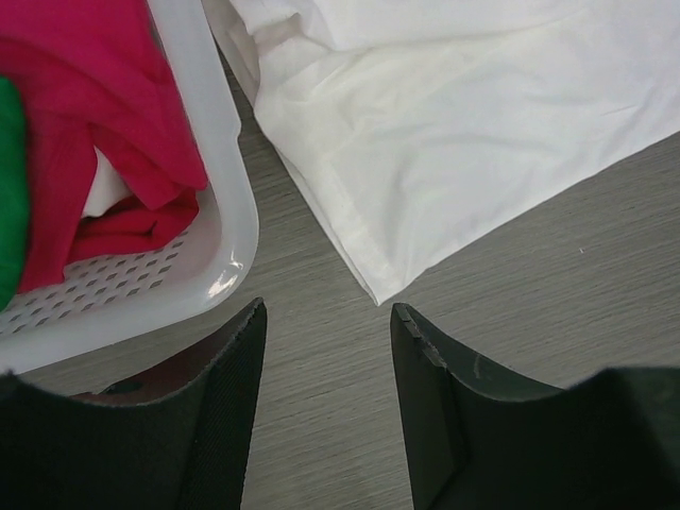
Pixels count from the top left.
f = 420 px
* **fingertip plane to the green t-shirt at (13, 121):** 64 millimetres
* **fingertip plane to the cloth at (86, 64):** 84 millimetres
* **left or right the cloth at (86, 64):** left
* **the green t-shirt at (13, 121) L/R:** left
